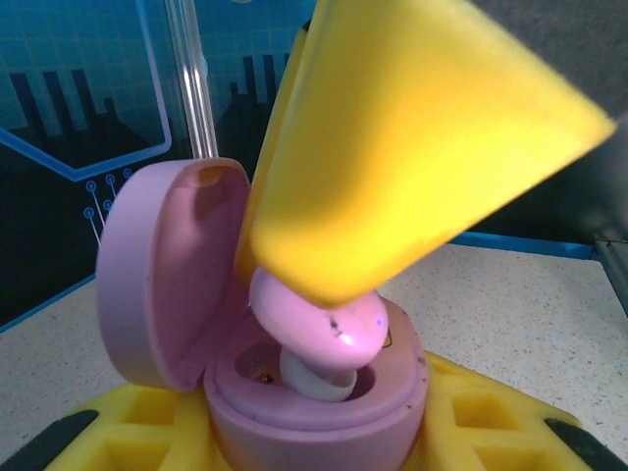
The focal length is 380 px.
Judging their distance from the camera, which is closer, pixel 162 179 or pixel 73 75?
pixel 162 179

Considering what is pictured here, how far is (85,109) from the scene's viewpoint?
585 millimetres

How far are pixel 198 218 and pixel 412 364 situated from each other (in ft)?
0.16

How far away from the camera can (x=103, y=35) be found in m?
0.60

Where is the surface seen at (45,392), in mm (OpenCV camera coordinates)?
(-271, 159, 382)

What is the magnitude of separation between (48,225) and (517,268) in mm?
682

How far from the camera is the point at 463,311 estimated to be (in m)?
0.46

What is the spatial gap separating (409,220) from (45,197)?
0.64 metres

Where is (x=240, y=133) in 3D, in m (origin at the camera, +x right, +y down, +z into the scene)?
(-0.150, -0.207, 0.785)

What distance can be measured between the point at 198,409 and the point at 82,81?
0.67 metres

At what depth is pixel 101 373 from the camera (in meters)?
0.40

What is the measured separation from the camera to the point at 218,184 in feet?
0.27

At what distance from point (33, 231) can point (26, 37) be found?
0.849 feet

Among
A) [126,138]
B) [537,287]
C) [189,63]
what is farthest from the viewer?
[189,63]

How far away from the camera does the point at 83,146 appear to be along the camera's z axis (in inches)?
23.23

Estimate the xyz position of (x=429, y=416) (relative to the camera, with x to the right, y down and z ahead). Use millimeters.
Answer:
(19, 29, 61)

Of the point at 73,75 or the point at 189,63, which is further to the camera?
the point at 189,63

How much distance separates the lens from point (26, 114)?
510 millimetres

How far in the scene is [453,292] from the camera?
496mm

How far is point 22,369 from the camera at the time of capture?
413mm

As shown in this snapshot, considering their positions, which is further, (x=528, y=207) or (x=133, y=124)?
(x=133, y=124)

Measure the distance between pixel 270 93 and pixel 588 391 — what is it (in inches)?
25.55

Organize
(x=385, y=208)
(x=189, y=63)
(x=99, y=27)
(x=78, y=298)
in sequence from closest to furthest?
(x=385, y=208), (x=78, y=298), (x=99, y=27), (x=189, y=63)
